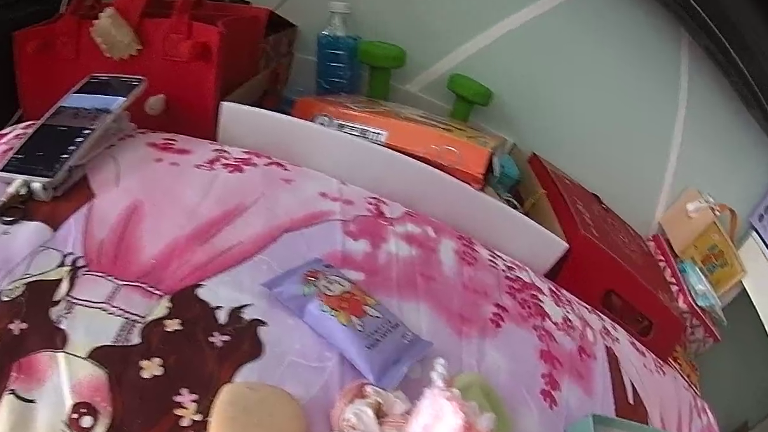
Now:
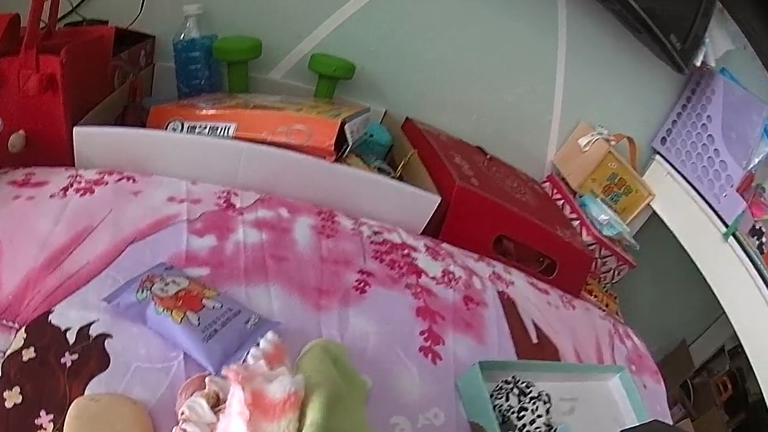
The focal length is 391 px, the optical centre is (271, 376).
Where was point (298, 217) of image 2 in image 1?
[442, 238]
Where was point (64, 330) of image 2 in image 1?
[213, 308]
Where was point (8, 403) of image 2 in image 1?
[145, 373]
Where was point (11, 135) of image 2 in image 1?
[150, 96]
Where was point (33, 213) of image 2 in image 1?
[178, 180]
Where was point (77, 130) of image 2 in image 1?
[225, 105]
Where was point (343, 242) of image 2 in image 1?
[482, 272]
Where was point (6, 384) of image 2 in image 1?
[145, 352]
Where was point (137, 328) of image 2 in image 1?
[293, 320]
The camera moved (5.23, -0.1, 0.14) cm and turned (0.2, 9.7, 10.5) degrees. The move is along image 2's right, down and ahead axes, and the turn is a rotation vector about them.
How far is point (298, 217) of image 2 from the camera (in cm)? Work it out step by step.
In image 1: (442, 238)
Lens distortion: too large to triangulate
Estimated depth: about 34.5 cm
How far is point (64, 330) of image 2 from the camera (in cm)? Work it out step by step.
In image 1: (213, 308)
Lens distortion: too large to triangulate
Estimated depth: about 22.6 cm
